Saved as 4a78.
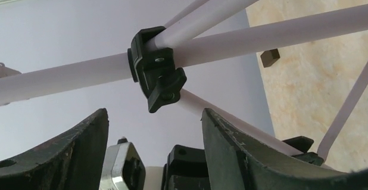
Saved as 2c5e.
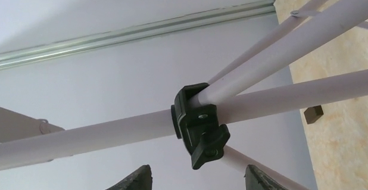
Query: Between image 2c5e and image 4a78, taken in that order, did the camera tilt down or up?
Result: down
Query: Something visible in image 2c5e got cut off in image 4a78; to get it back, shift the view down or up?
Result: up
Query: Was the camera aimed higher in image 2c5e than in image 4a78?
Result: yes
